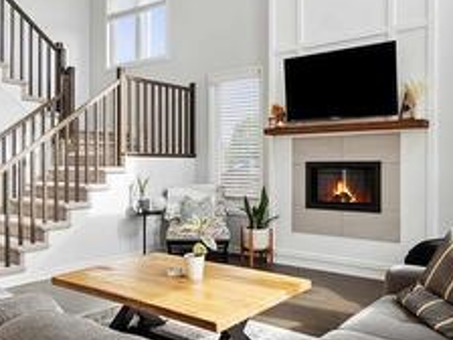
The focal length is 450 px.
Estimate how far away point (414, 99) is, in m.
4.398
